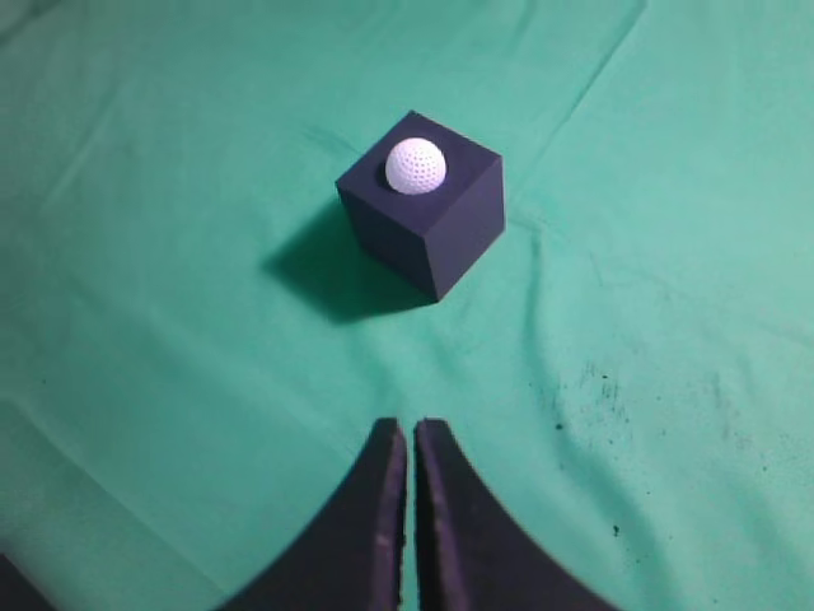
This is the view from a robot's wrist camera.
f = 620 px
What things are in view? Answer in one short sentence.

A golf ball on a dark cube, a green cloth and the gripper's dark fingers are in view.

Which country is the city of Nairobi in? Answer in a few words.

Kenya

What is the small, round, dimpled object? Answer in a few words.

A golf ball

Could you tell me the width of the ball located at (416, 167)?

0.039m.

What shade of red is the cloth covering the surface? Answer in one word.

Green

